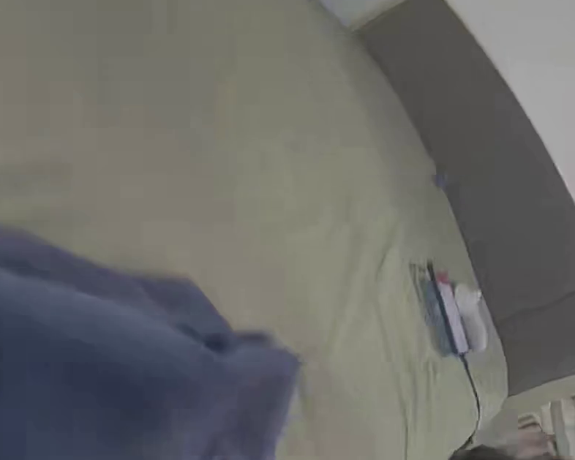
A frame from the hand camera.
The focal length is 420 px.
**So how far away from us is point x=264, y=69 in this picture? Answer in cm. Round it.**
Roughly 47 cm.

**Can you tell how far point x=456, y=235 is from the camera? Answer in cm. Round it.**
Roughly 85 cm.

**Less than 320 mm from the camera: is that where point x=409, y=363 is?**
No.

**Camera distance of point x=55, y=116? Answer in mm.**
Roughly 201 mm.

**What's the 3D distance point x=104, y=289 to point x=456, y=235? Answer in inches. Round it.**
Roughly 32 in.

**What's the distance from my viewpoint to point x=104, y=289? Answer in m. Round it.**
Roughly 0.18 m.

